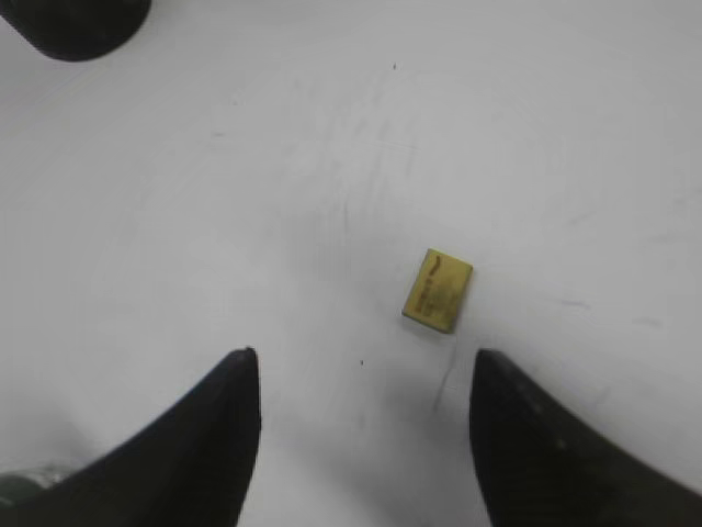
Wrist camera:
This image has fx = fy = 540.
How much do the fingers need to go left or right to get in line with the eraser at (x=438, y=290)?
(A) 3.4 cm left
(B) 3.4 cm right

(B)

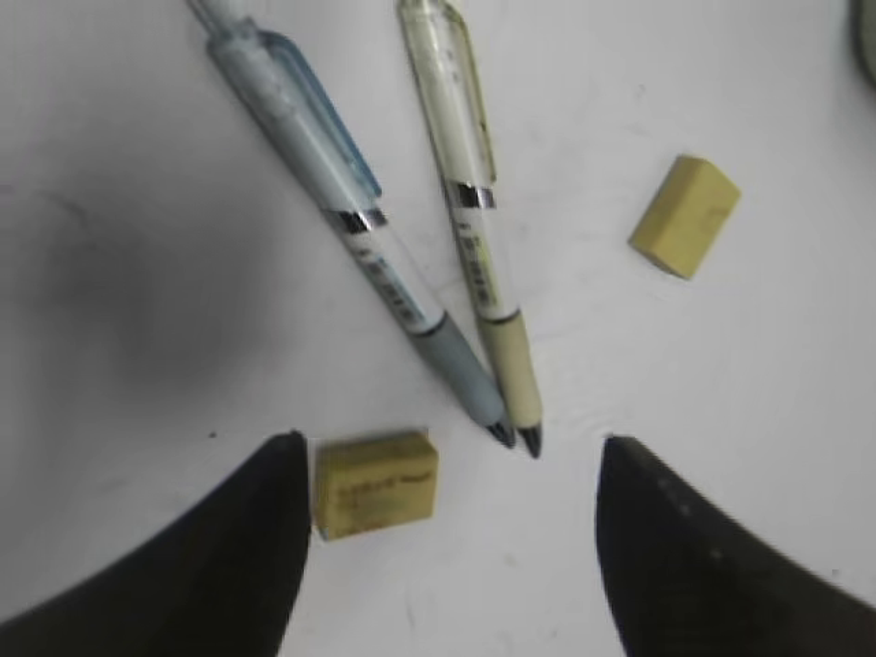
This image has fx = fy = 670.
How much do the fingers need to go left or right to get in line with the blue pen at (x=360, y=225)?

2.0 cm left

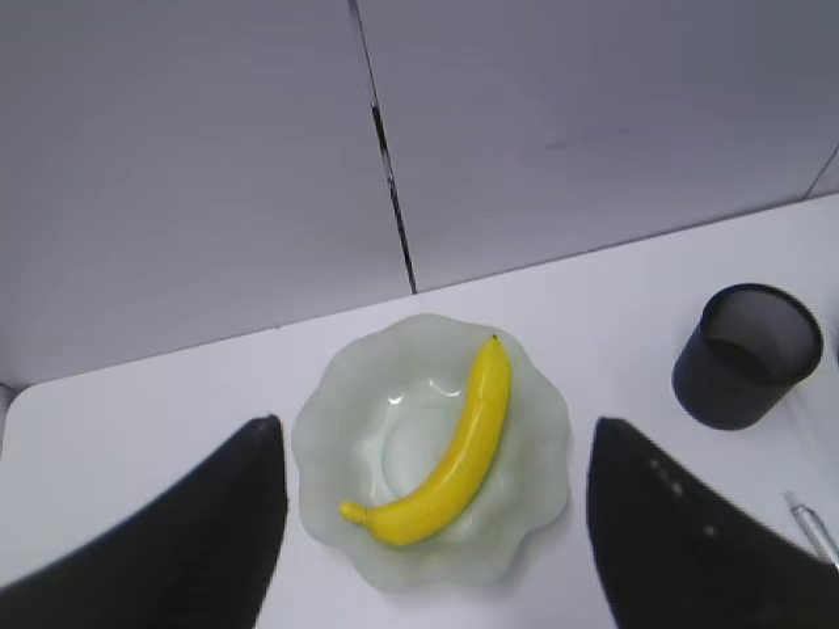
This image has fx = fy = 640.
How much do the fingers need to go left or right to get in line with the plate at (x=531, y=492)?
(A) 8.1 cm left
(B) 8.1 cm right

(B)

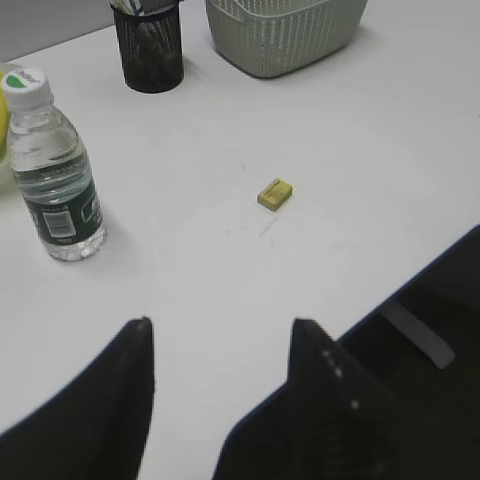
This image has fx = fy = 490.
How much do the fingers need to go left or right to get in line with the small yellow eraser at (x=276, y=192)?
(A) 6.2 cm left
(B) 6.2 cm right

(B)

